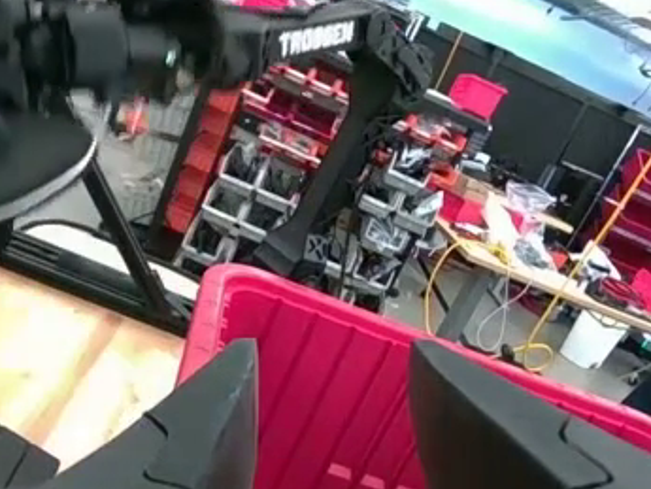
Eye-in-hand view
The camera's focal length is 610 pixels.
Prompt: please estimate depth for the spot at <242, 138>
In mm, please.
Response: 2414 millimetres or so.

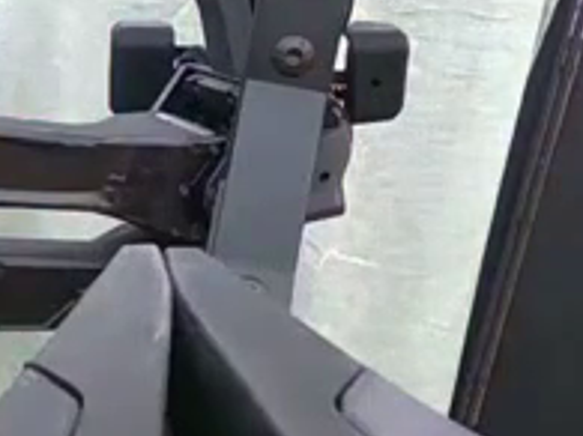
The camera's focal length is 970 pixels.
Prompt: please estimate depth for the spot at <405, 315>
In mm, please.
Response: 2224 millimetres or so.

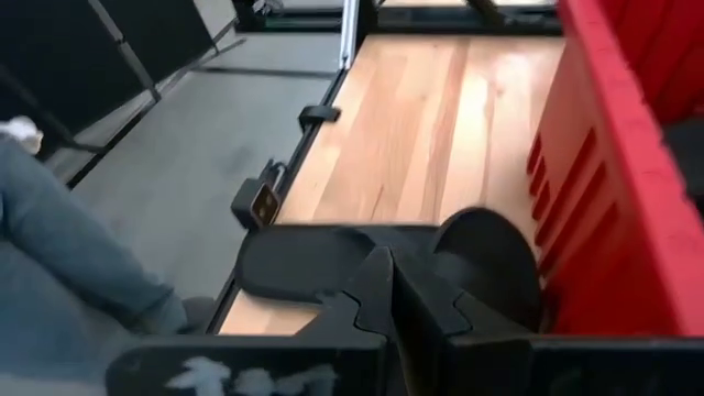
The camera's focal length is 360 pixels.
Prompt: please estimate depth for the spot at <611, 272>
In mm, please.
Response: 200 millimetres or so.

